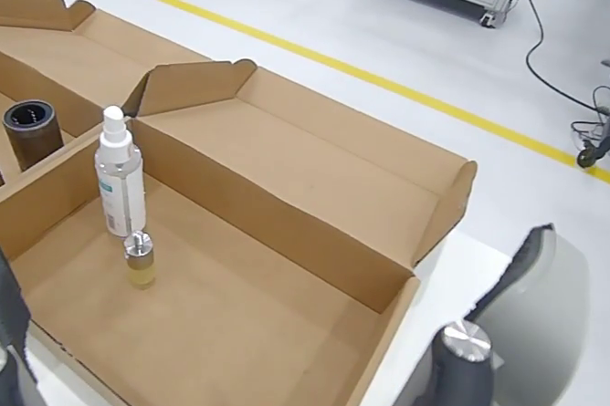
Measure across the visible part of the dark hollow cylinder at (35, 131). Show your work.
Real size ~ 5.1 cm
Opposite edges: (9, 141), (58, 123)
Size in pixels = sqrt((58 - 9)**2 + (141 - 123)**2) = 52 px
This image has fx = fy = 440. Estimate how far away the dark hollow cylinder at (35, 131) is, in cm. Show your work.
Distance from the camera = focal length * real size / size in pixels = 440 * 5.1 / 52 = 43.2 cm
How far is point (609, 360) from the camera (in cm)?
114.7
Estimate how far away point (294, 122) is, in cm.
60.1
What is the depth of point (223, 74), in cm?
57.8
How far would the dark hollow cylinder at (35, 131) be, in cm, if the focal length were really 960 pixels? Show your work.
Distance from the camera = focal length * real size / size in pixels = 960 * 5.1 / 52 = 94.2 cm
